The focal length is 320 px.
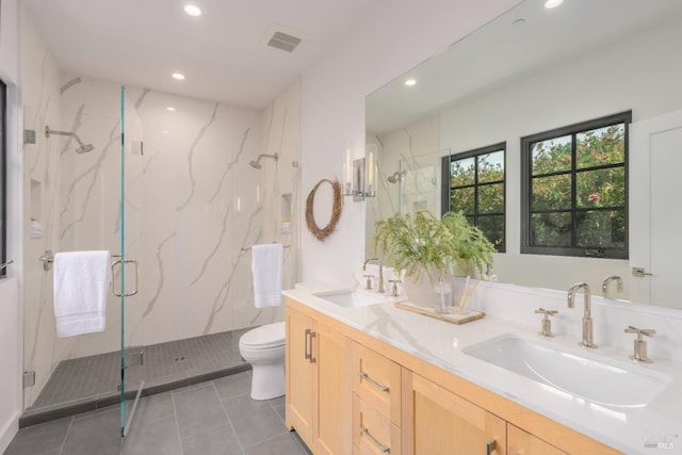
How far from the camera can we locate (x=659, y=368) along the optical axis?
2.85 feet

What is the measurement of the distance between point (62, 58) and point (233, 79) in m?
1.35

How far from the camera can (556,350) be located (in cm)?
105

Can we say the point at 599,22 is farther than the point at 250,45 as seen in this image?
No

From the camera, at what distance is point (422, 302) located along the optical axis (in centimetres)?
151

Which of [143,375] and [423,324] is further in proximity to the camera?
[143,375]

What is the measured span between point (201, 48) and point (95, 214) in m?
1.50

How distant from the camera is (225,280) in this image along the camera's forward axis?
2949 millimetres

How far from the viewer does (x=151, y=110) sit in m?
3.24

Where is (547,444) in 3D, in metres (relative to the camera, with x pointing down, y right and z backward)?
(0.48, 0.45, -0.70)

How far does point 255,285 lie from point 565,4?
248cm

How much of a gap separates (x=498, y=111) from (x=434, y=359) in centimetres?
112

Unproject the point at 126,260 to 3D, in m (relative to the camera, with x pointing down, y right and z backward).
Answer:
(0.25, -1.61, -2.38)

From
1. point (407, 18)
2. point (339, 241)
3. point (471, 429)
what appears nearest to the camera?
point (471, 429)

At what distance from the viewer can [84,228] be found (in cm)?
219

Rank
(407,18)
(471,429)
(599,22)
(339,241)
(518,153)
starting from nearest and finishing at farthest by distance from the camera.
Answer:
1. (471,429)
2. (599,22)
3. (518,153)
4. (407,18)
5. (339,241)

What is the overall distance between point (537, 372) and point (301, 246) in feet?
7.30

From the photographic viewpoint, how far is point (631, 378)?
34.2 inches

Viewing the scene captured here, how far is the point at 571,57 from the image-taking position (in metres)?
1.16

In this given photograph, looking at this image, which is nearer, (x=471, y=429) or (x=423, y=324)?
(x=471, y=429)

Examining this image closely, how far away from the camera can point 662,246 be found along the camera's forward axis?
948mm

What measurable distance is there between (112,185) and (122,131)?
0.49 metres

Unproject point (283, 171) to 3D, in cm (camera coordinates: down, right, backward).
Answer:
(-55, -55, -309)
